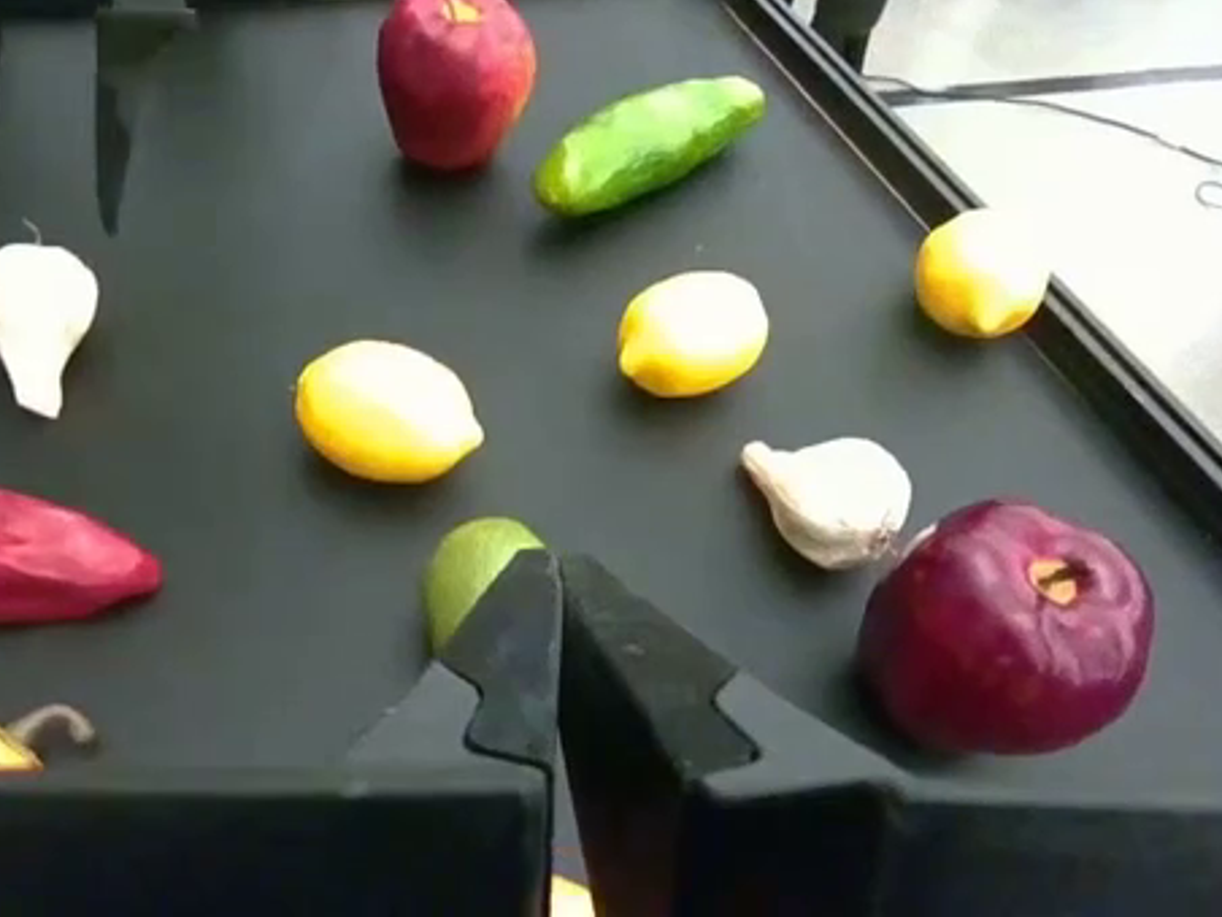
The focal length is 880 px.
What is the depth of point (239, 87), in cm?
50.6
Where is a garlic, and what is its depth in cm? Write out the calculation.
Pixel: (834, 485)
Endpoints: (824, 442), (829, 566)
Span in pixels = √((829 - 824)² + (566 - 442)²) = 124 px
Physical span ≈ 4.5 cm
Depth = focal length × physical span / span in pixels = 880 × 4.5 / 124 = 31.9 cm
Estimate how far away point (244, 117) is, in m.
0.487
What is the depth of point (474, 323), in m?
0.399
